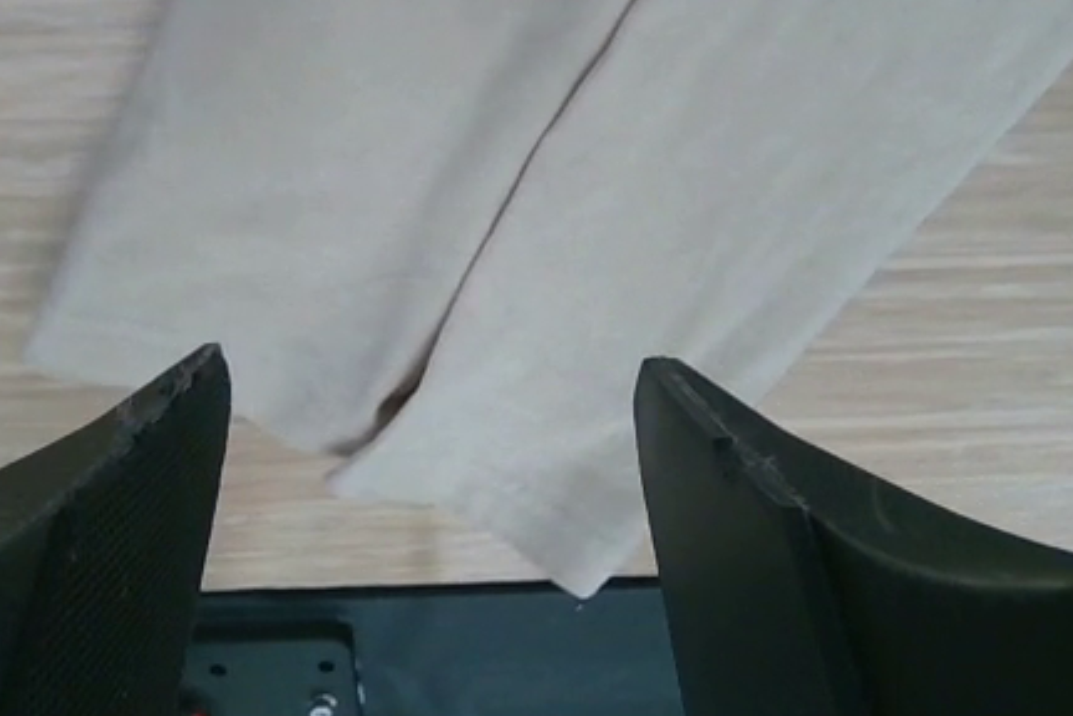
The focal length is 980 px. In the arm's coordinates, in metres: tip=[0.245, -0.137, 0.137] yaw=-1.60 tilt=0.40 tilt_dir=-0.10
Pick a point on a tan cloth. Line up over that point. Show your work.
Tan cloth: at (562, 70)
Spot straight below the gripper: (430, 100)
Offset right in the image: about 0.035 m
Offset up in the image: about 0.008 m
Image right, in the arm's axes = (cos(yaw), sin(yaw)) = (cos(-1.60), sin(-1.60)) = (-0.029, -1.000)
Image up, in the arm's axes = (-sin(yaw), cos(yaw)) = (1.000, -0.029)
Move = offset right * image right + offset up * image up = 0.035 * (-0.029, -1.000) + 0.008 * (1.000, -0.029) = (0.007, -0.035) m
Target = tip + move = (0.245, -0.137) + (0.007, -0.035) = (0.252, -0.172) m
Distance to move = sqrt(0.007^2 + (-0.035)^2) = 0.036 m
Lined up already (within 0.02 m)? 0.036 >= 0.02, so no
